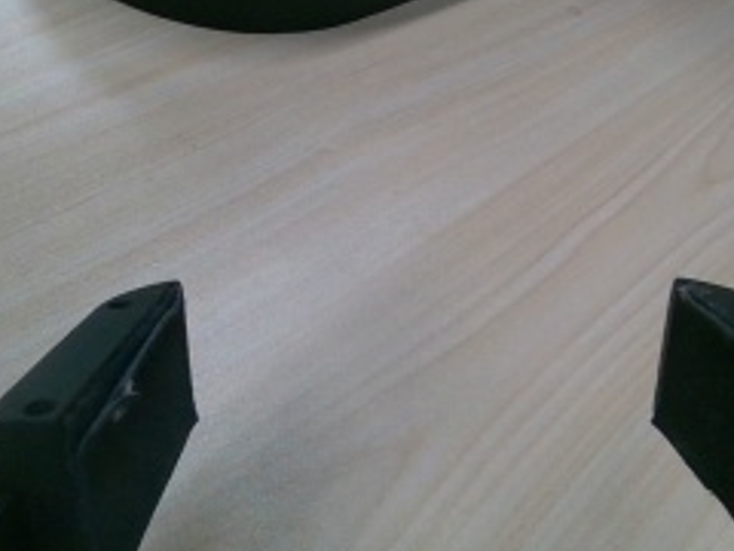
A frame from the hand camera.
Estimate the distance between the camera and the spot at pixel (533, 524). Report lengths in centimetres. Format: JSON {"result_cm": 14.9}
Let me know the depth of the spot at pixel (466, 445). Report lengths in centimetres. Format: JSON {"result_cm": 15.4}
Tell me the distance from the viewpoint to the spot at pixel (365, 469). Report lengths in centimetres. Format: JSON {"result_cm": 14.5}
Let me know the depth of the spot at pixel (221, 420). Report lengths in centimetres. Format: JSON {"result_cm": 14.3}
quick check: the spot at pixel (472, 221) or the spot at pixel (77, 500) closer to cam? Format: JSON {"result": "spot at pixel (77, 500)"}
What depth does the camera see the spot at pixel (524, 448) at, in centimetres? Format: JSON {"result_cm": 15.7}
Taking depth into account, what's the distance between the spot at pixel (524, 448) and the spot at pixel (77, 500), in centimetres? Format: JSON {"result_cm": 11.4}
